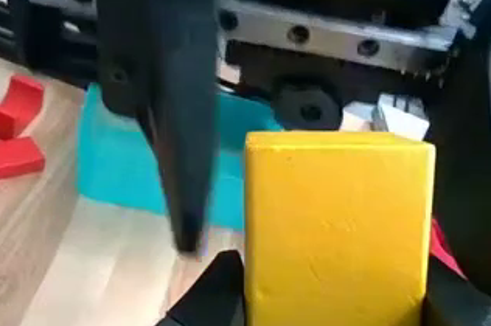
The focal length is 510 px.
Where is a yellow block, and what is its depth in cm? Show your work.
Pixel: (339, 250)
Endpoints: (245, 298), (422, 301)
Span in the image = sqrt((422 - 245)^2 + (301 - 298)^2) = 177 px
Actual span ≈ 2.9 cm
Depth = focal length * actual span / span in the image = 510 * 2.9 / 177 = 8.4 cm
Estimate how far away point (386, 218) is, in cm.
7.9
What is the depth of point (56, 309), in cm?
34.6
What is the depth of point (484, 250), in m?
0.100
